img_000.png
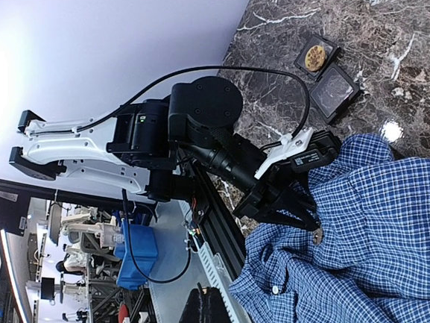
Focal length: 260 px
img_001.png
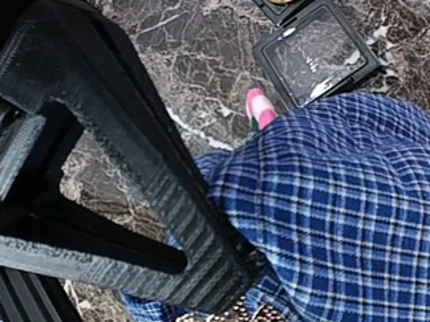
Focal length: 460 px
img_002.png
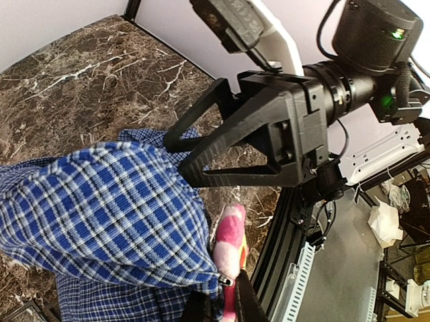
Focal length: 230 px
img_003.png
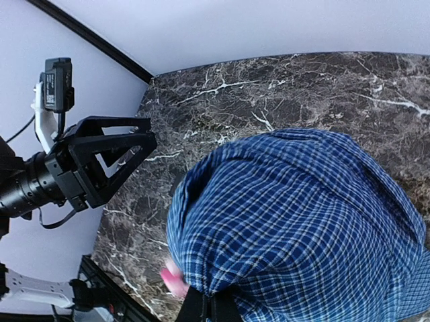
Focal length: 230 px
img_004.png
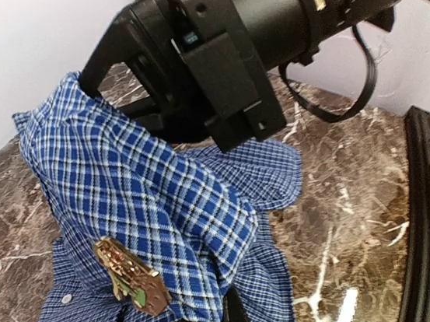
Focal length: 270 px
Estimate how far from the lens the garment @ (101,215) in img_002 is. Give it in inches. 3.7 inches
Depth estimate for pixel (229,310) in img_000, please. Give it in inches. 17.0 inches
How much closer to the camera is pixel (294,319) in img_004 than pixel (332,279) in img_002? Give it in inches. 10.4 inches
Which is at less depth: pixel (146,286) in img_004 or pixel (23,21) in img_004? pixel (146,286) in img_004
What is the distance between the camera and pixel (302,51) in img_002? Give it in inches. 20.5 inches
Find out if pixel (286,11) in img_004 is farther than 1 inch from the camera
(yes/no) yes
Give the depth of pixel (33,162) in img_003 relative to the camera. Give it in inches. 8.0 inches
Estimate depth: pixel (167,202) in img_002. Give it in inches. 4.3 inches
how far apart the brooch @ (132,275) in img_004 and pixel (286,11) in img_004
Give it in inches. 4.4 inches
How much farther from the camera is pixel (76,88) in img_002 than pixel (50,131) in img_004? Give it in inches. 12.7 inches
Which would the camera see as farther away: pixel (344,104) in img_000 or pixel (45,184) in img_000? pixel (45,184) in img_000
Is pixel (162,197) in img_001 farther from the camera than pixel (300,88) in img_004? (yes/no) no
